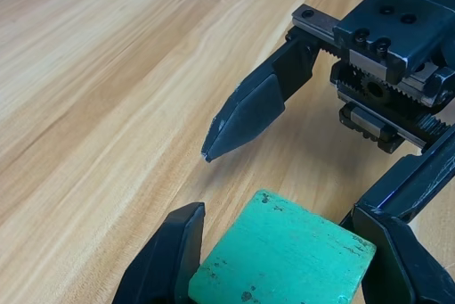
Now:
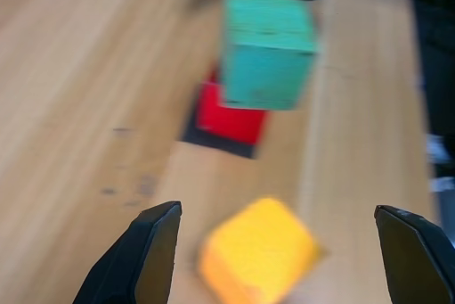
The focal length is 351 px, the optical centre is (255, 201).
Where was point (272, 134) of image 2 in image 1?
out of view
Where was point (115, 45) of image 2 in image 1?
[134, 231]
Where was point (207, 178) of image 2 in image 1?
out of view
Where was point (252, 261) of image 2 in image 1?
out of view
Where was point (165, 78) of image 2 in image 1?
hidden
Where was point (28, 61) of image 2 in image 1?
[30, 261]
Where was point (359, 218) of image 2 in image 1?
out of view
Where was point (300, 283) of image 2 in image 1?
out of view
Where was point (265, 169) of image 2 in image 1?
out of view
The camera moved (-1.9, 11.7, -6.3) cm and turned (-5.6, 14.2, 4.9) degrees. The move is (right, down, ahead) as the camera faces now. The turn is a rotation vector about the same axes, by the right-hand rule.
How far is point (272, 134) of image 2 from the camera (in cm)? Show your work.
Same point in image 1: out of view, so can't triangulate
Estimated depth ≈ 23.3 cm
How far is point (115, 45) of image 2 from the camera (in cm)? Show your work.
Same point in image 1: (134, 231)
Lens distortion: small
With the camera's turn undone = (134, 231) rotated by (5.6, -14.2, -4.9) degrees = (28, 214)
Disparity in y = 214 - 45 = 169 px
Pixels from centre = 214 - 201 = 13 px
Depth = (focal length · move down - pixels from centre · move ahead) / disparity = (351 · 11.7 - 13 · (-6.3)) / 169 = (4106.7 - (-81.9)) / 169 = 4188.6 / 169 = 24.8 cm
